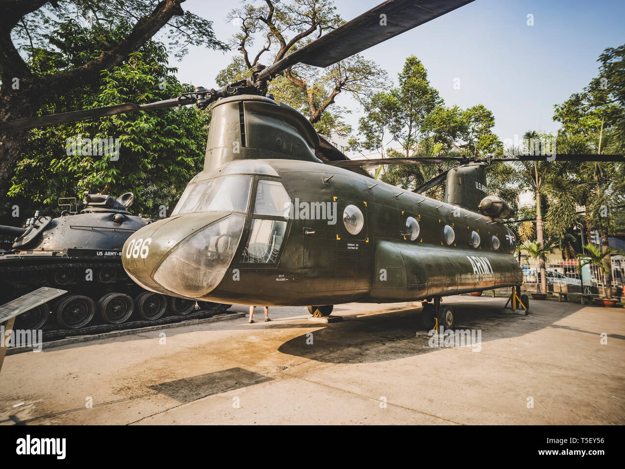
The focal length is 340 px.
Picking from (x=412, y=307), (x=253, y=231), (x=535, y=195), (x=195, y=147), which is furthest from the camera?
(x=535, y=195)

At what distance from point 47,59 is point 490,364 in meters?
21.8

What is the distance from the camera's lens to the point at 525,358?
264 inches

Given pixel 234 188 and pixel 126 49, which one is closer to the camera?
pixel 234 188

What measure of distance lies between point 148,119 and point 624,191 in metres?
17.7

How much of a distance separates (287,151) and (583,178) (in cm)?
2283

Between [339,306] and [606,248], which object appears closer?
[339,306]

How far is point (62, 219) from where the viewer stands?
983cm

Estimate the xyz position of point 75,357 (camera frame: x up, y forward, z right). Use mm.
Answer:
(-2471, 6718, -4767)

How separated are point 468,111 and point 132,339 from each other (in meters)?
33.3

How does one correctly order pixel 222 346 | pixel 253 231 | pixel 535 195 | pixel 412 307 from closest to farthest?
pixel 253 231, pixel 222 346, pixel 412 307, pixel 535 195

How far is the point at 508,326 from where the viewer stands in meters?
10.4

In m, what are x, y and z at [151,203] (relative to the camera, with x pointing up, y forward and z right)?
(2.35, 25.62, -12.37)

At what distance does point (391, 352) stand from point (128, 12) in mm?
20369

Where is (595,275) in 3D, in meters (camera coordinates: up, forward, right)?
(-2.50, 20.35, 17.06)

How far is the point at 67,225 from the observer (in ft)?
31.5

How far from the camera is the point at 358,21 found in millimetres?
4090

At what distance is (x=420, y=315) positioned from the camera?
12058 mm

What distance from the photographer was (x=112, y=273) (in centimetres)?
976

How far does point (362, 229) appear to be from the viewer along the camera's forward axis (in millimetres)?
6816

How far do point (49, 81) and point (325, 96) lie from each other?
16.6m

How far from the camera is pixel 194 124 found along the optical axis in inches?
692

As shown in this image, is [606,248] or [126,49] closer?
[126,49]
